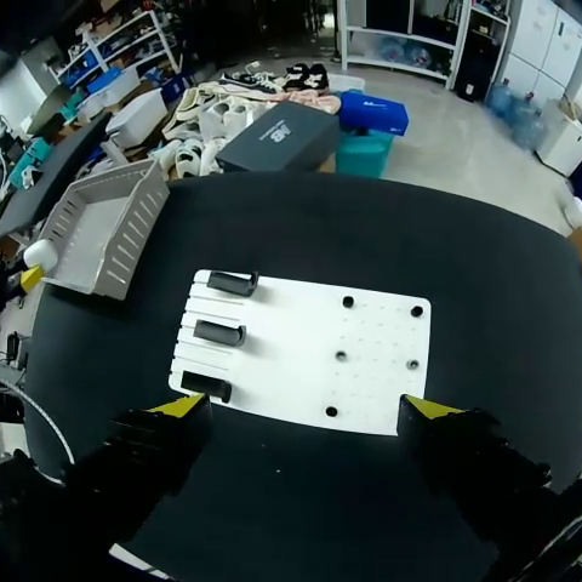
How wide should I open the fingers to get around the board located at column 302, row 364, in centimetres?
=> Roughly 15.9 centimetres.
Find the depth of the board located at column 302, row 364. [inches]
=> Roughly 10.7 inches.
